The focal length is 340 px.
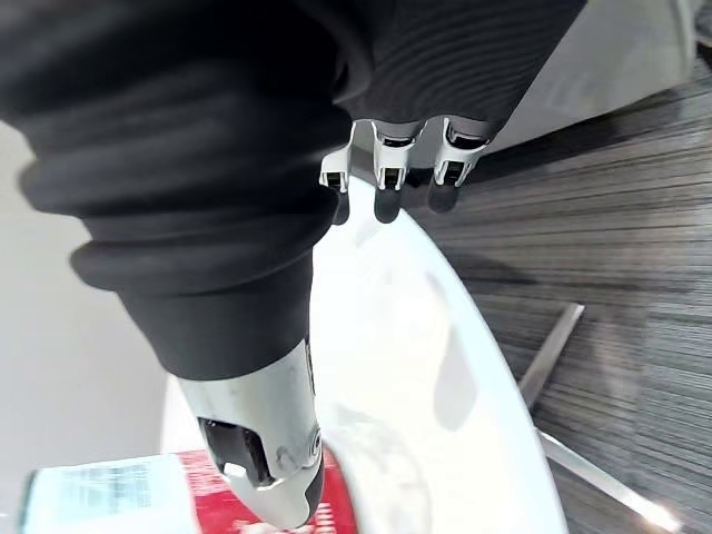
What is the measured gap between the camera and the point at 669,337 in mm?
496

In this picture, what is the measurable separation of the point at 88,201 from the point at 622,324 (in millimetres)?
699

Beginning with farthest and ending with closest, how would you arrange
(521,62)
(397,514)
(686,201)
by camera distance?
(686,201), (397,514), (521,62)

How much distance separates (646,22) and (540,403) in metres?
0.580

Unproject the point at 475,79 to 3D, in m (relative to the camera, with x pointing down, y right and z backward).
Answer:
(-0.046, 0.029, -0.077)

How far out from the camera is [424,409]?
0.138 metres

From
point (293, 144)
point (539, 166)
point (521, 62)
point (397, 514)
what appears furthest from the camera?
point (539, 166)

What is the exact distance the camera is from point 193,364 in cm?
6.2

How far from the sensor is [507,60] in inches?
2.82

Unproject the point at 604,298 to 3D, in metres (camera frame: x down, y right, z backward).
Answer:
(0.033, 0.437, -0.570)

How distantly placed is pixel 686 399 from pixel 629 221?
283 mm

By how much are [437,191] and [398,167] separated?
0.096ft

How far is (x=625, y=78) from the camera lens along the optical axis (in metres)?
0.395

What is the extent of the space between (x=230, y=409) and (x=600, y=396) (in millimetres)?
679

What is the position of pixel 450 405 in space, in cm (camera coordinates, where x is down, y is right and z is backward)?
(4.7, 3.8, -12.5)

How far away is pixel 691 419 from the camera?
0.461m

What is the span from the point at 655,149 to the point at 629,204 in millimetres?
92

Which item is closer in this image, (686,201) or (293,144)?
(293,144)

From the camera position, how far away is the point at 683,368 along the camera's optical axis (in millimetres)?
476

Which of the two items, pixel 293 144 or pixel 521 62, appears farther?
pixel 521 62

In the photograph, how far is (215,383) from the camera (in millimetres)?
64

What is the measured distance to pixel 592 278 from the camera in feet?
1.932

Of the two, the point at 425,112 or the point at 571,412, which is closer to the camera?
the point at 425,112
